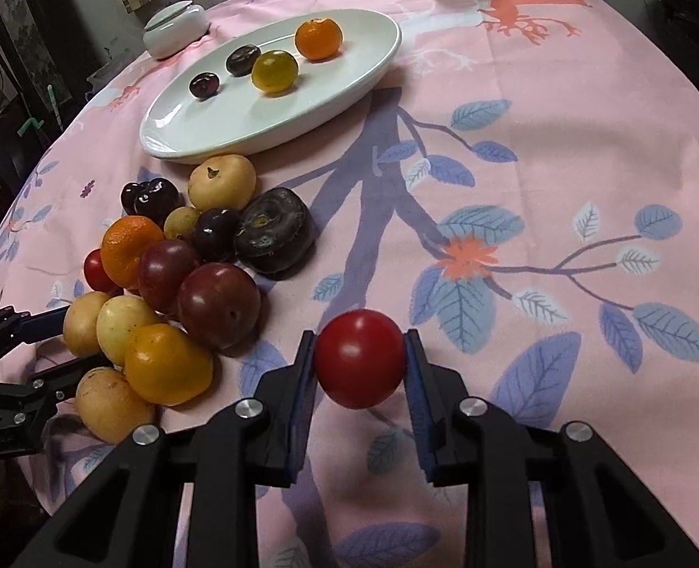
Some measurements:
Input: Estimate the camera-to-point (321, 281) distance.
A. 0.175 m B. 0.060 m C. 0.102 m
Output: A.
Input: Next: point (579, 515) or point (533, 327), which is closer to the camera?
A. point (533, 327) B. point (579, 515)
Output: B.
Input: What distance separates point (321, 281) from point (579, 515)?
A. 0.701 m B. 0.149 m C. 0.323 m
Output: B.
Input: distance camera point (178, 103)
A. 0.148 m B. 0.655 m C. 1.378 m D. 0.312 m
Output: D.
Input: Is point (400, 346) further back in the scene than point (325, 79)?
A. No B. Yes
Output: A.
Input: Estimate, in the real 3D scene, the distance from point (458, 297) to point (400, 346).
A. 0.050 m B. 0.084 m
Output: A.
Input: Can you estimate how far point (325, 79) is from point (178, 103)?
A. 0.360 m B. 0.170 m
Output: B.
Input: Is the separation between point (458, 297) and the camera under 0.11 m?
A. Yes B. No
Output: B.
